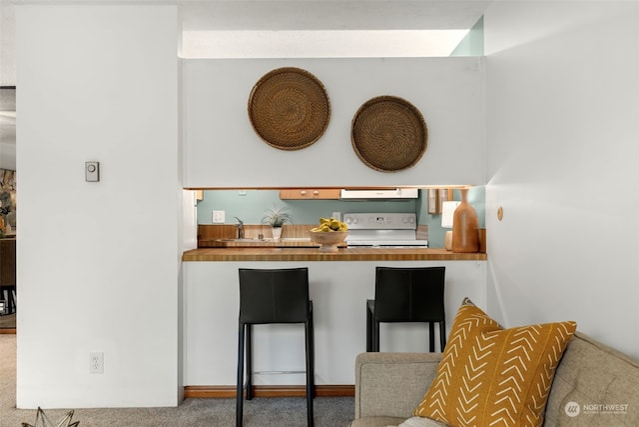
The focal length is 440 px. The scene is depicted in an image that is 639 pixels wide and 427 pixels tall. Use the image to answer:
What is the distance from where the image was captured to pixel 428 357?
5.93ft

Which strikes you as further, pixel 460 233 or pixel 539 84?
pixel 460 233

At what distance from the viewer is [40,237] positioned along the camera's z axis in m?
2.78

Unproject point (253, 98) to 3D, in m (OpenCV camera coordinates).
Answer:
(-0.44, -0.76, 2.93)

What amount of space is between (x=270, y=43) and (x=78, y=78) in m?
1.52

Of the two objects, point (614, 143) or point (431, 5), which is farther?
point (431, 5)

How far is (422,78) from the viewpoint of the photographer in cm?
298

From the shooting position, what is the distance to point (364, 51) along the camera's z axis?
3.91 metres

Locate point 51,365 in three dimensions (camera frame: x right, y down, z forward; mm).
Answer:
(-1681, 952, 2777)

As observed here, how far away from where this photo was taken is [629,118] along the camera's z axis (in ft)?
4.87

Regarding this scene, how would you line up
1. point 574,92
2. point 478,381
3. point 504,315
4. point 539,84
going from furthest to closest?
point 504,315 > point 539,84 > point 574,92 > point 478,381

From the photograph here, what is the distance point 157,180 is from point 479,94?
7.17 ft

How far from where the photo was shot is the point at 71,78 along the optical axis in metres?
2.78

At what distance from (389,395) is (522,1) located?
2064 mm

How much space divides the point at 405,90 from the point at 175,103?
4.97 ft

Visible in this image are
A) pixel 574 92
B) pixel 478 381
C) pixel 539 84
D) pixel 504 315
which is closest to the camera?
pixel 478 381

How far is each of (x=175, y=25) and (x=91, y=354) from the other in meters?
2.13

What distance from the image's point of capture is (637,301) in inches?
57.1

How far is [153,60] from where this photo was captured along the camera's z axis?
280cm

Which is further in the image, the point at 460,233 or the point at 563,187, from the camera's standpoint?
the point at 460,233

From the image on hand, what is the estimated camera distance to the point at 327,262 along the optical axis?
9.61 ft

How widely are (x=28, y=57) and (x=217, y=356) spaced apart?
7.34ft

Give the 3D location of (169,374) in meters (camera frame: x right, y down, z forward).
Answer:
(-0.95, 1.02, 2.80)
